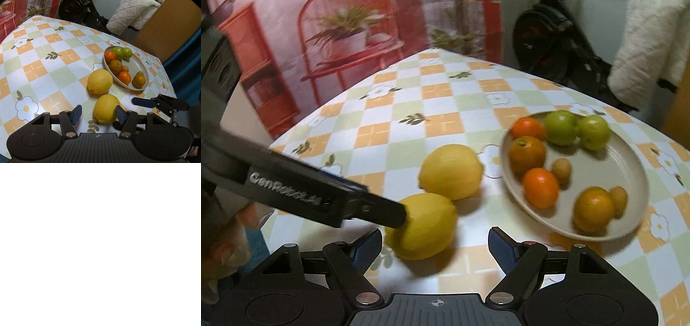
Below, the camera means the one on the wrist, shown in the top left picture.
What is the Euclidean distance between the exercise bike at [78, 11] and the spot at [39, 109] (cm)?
about 119.9 cm
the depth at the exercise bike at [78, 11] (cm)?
about 87.0 cm
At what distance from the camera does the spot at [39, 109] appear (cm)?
about 16.3 cm
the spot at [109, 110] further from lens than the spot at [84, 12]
no
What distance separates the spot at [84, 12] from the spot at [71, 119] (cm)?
about 119.7 cm
